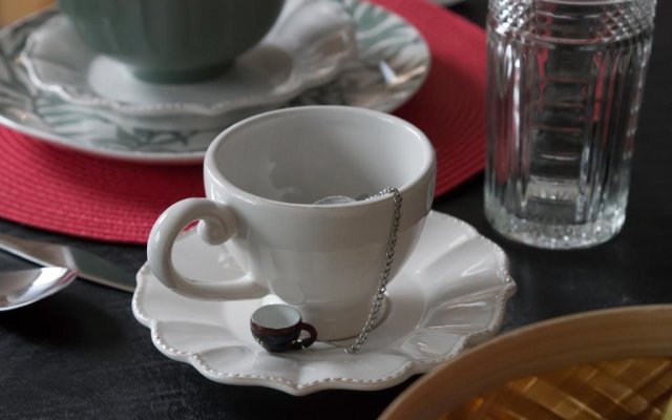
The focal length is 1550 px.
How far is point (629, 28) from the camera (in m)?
0.705
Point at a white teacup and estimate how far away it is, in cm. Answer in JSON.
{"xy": [290, 219], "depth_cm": 60.2}
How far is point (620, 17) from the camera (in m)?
0.699
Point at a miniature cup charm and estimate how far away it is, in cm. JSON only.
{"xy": [280, 328], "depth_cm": 62.7}
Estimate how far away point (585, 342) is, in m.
0.529
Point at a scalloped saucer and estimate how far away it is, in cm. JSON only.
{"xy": [391, 353], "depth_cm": 62.2}
